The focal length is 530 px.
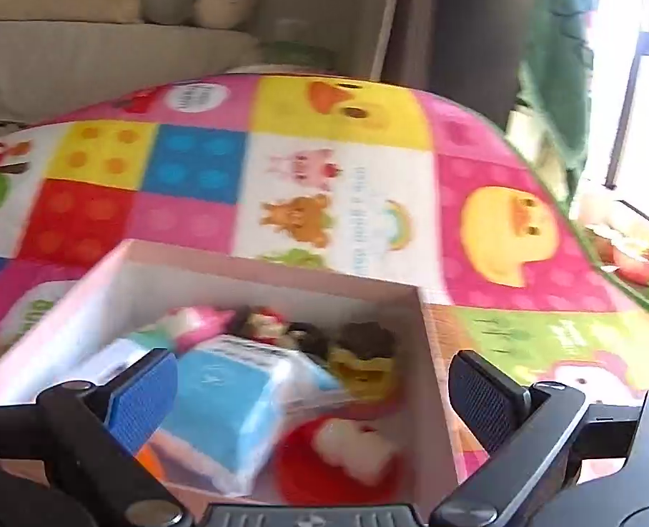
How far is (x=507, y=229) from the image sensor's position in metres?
0.546

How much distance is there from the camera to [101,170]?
48.2 cm

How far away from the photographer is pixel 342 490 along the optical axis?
0.245 metres

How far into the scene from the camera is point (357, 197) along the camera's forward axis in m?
0.526

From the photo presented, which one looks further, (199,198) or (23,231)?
(199,198)

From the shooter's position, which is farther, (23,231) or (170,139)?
(170,139)

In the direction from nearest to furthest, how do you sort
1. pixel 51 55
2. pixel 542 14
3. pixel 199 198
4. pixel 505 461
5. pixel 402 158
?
1. pixel 505 461
2. pixel 199 198
3. pixel 402 158
4. pixel 51 55
5. pixel 542 14

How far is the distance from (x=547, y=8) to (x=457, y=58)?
574mm

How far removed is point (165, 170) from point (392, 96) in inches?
11.79

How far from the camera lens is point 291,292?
33.6cm

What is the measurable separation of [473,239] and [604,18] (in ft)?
10.117

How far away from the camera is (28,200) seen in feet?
1.459

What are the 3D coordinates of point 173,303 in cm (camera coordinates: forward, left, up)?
(33.5, 9.7, -2.6)

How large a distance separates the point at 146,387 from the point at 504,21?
112.6 centimetres

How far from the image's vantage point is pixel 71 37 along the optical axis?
43.01 inches

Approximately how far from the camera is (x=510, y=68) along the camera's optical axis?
3.524 ft

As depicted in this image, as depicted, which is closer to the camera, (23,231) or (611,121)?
(23,231)

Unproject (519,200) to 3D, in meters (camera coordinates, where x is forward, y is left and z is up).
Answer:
(0.564, -0.218, 0.068)

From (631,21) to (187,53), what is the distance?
9.179 feet

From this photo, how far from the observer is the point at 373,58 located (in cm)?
82.6

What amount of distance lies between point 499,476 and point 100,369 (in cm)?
19.5

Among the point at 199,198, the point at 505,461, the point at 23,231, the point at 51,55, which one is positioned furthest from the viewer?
the point at 51,55

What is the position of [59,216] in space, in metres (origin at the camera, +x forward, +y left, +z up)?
(0.446, 0.243, 0.041)
